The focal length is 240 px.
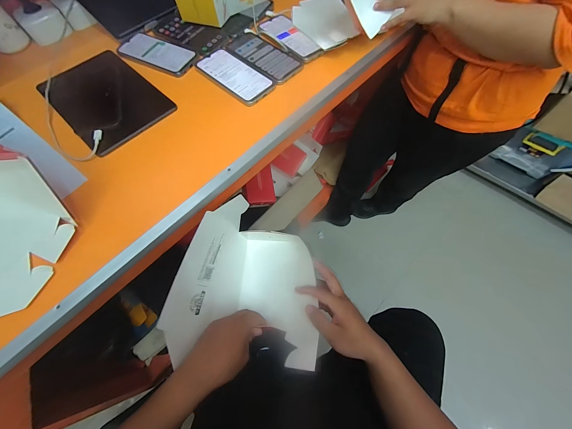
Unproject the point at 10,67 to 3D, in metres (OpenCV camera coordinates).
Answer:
(-0.602, -0.322, 0.525)

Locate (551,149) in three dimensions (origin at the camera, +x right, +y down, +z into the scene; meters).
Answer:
(1.278, -0.312, 1.157)

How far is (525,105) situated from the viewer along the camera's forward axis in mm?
560

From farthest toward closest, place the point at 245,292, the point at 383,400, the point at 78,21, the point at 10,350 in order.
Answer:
the point at 78,21 → the point at 245,292 → the point at 383,400 → the point at 10,350

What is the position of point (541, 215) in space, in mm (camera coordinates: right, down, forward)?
(1438, 6, 1354)

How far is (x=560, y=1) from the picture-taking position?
38.4 cm

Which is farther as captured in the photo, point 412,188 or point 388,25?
point 412,188

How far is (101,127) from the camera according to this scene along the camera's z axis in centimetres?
42.6

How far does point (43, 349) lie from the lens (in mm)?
323

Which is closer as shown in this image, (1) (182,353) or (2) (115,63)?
(1) (182,353)

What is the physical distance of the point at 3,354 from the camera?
29.1 centimetres

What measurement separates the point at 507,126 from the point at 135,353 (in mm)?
1204

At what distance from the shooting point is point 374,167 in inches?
44.98

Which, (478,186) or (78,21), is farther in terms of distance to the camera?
(478,186)

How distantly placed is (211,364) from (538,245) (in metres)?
1.960

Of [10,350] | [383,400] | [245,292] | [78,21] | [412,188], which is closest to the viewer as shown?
[10,350]

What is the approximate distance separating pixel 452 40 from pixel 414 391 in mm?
677

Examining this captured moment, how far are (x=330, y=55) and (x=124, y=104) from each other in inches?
16.92

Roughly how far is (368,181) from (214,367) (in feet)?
3.493

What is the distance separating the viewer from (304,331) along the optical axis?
0.411 m

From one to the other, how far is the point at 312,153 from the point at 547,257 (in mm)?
1621

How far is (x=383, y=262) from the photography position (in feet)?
4.354

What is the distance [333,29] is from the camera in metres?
0.534
